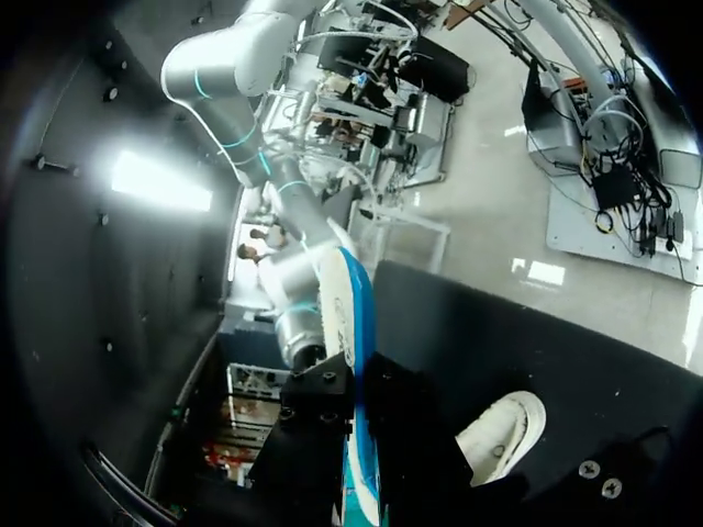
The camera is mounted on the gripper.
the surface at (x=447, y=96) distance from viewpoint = 145.2 cm
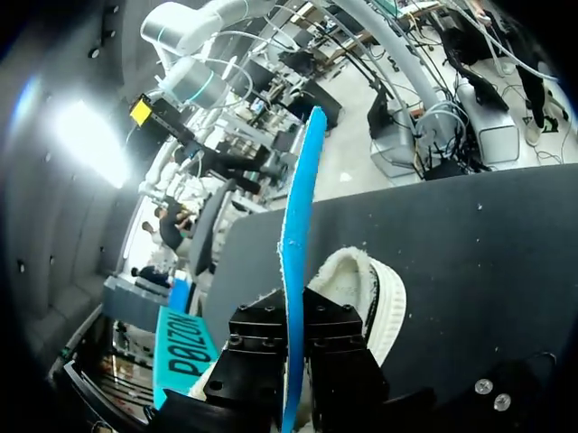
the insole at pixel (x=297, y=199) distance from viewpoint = 8.9 cm
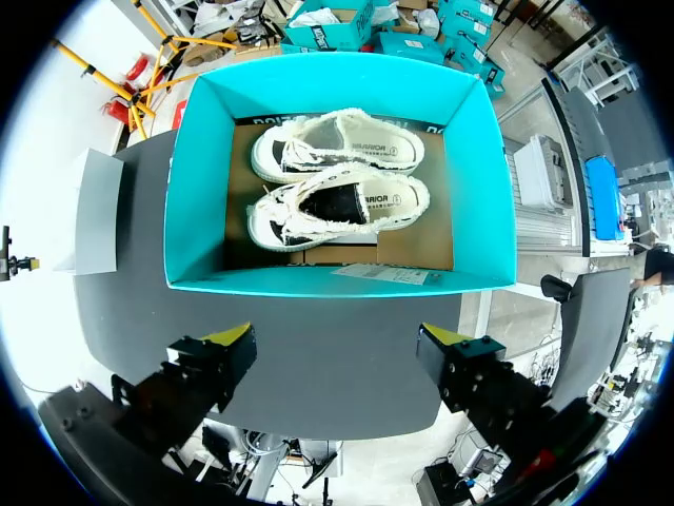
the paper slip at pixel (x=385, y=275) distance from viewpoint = 24.8 cm
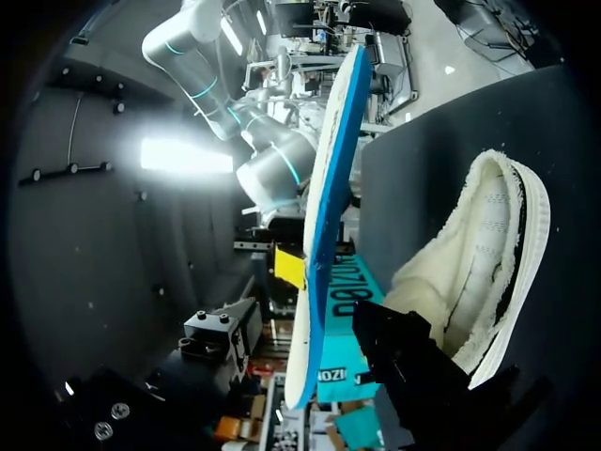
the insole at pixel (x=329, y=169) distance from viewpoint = 7.4 cm
